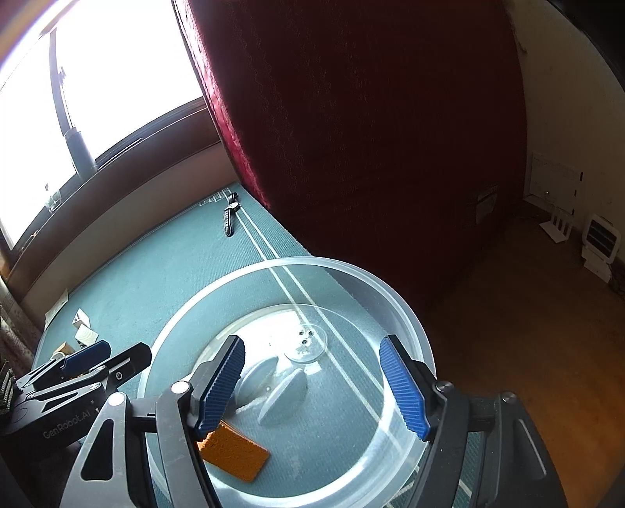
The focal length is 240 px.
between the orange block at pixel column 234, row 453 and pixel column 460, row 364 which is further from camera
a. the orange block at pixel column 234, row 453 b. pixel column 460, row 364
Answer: b
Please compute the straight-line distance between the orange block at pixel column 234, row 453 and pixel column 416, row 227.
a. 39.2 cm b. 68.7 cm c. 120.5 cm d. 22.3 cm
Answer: b
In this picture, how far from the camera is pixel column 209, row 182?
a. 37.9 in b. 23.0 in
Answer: b
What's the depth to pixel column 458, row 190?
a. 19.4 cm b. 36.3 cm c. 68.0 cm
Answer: c
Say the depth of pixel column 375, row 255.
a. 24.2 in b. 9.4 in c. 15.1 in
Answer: a
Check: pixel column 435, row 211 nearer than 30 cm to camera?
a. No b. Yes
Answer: a
